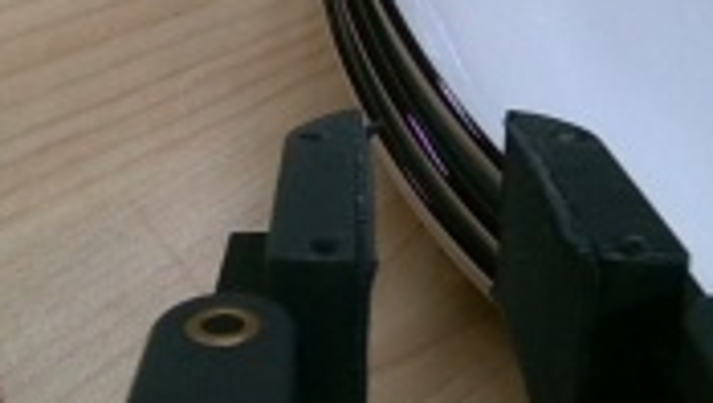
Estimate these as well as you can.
The camera is separated from point x=71, y=205 by 0.144 m.
When point x=128, y=274 and point x=674, y=34 are compared by camera distance, the farther is point x=674, y=34.
Looking at point x=495, y=266 and point x=165, y=140, the camera sits closer to point x=495, y=266.
The 3D distance between point x=495, y=266 and point x=450, y=213 comes to 0.010 m.
